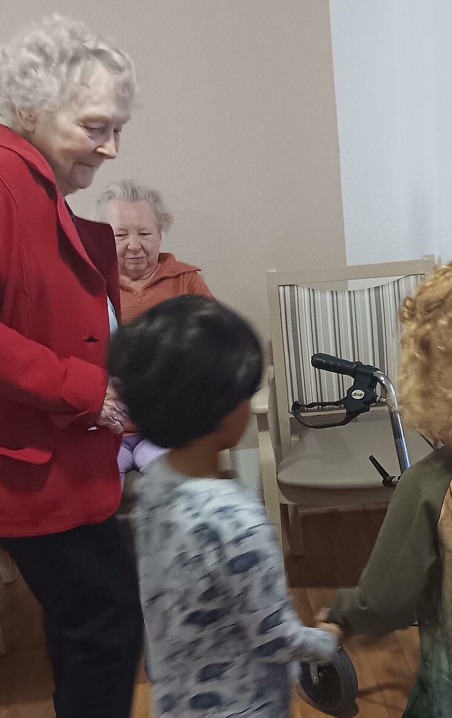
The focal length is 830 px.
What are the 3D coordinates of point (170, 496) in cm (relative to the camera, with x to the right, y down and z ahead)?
(-7, 17, 102)

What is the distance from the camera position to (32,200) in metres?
1.25

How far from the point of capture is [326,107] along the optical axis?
9.11 ft

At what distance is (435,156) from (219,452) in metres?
1.64

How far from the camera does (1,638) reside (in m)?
2.27

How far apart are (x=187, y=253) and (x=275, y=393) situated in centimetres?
60

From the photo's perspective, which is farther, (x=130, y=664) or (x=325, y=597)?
(x=325, y=597)

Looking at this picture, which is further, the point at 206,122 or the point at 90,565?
the point at 206,122

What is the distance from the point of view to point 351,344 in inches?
102

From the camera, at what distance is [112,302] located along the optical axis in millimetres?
1483

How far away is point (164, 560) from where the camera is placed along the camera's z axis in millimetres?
1029

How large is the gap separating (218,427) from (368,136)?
2.03 m

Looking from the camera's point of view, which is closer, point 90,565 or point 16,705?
point 90,565

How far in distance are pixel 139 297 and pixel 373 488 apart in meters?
0.89

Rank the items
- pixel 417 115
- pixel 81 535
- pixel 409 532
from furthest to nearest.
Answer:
pixel 417 115
pixel 81 535
pixel 409 532

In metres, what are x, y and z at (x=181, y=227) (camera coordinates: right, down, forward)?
(-0.15, -0.44, 2.81)

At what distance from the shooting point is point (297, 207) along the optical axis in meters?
2.83

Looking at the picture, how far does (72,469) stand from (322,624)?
18.7 inches

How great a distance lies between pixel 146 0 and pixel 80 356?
68.6 inches

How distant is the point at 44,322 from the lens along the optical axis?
1.29 m

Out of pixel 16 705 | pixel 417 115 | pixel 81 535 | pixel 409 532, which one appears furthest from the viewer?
pixel 417 115

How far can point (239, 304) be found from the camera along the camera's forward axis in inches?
113

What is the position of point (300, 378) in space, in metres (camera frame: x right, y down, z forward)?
(0.23, 0.06, 2.61)
